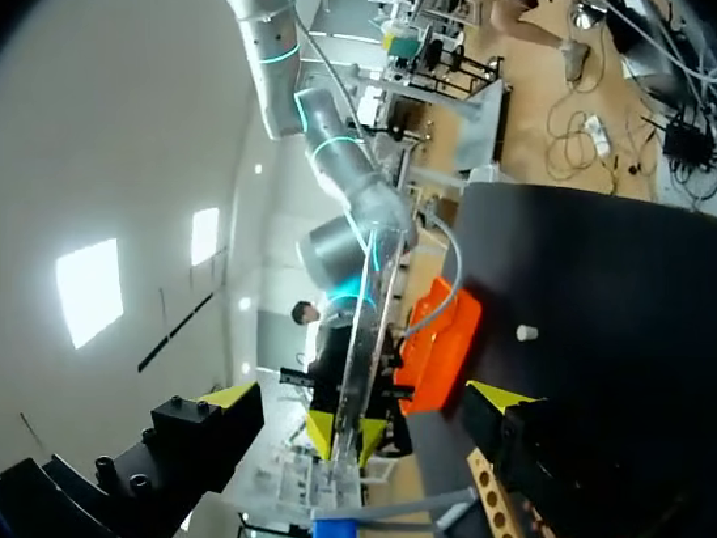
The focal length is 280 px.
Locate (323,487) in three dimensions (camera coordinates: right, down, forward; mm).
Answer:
(-580, 3557, 3491)

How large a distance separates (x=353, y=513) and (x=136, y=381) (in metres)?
2.431

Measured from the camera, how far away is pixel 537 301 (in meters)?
0.342

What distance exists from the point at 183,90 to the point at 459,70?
239.1 centimetres

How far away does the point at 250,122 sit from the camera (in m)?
3.253

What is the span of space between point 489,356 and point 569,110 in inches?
59.11

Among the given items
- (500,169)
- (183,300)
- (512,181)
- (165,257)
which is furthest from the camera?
(183,300)

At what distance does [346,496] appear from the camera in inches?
132.12

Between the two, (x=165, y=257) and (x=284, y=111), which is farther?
(x=165, y=257)

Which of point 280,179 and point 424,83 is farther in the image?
point 280,179

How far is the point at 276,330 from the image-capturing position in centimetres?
590.0

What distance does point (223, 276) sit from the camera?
3.720 metres

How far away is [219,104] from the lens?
2.435 m

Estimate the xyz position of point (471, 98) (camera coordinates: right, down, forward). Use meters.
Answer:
(1.058, -1.628, 2.119)

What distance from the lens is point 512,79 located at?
157.7 centimetres

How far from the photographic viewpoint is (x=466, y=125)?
2220 millimetres

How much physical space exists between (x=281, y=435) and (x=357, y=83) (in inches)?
222.67

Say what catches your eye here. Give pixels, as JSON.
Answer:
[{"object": "tube", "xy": [359, 351]}]
